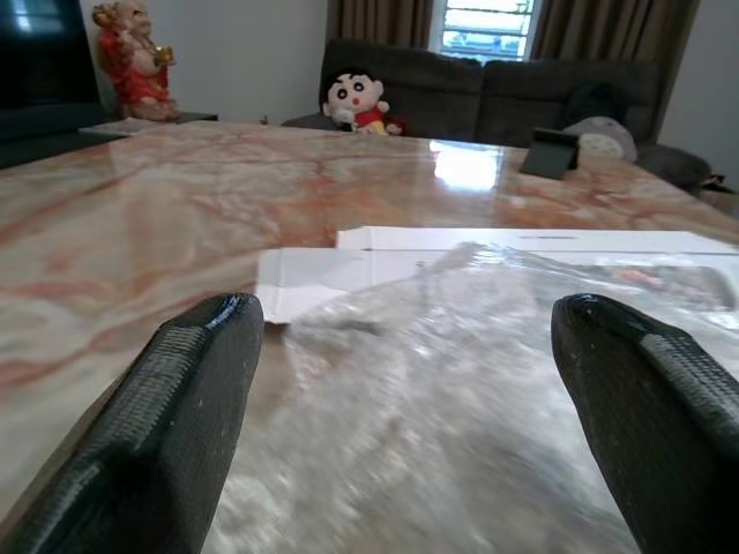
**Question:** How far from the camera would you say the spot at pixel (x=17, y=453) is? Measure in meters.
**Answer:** 0.183 meters

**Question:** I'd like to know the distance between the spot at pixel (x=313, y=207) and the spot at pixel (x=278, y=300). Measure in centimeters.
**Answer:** 21.4 centimeters

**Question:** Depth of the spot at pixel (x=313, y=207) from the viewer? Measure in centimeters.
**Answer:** 46.7 centimeters

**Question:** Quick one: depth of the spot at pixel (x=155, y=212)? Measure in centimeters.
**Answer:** 42.8 centimeters

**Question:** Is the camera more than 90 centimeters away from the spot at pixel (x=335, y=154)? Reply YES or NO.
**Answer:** NO

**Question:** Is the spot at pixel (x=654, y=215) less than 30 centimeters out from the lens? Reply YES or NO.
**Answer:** NO

